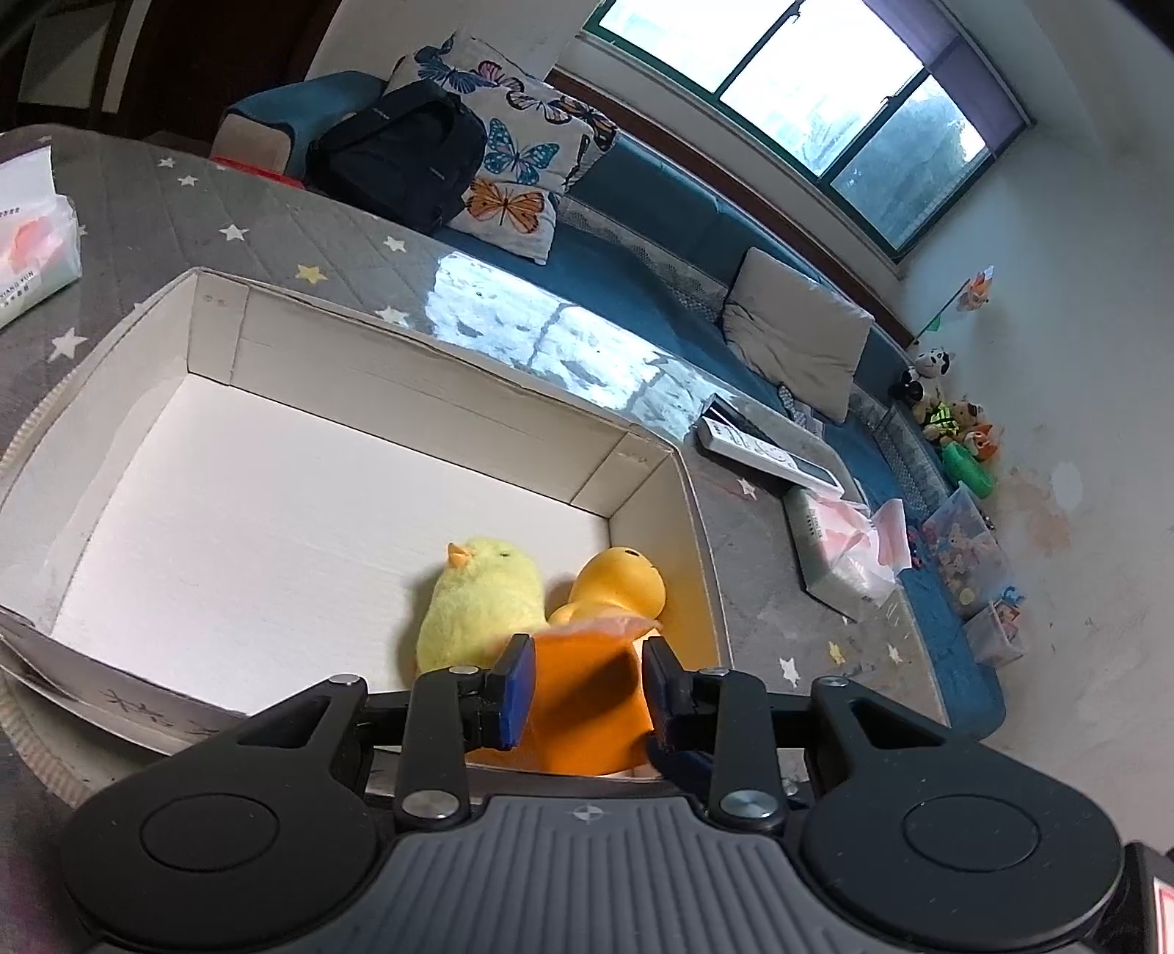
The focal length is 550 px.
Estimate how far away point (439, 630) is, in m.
0.196
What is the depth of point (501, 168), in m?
1.238
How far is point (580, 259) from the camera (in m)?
1.491
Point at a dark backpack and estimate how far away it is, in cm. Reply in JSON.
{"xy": [405, 160], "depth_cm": 98.7}
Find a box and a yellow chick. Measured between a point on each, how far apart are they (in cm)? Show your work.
Box: pixel (234, 505), depth ≈ 21.2 cm
Yellow chick: pixel (486, 597), depth ≈ 20.1 cm
Difference in the image plane ≈ 12.9 cm
Depth difference = 21.2 - 20.1 = 1.1 cm
Distance = sqrt(difference in the image plane^2 + depth difference^2) = sqrt(12.9^2 + 1.1^2) = 12.9 cm
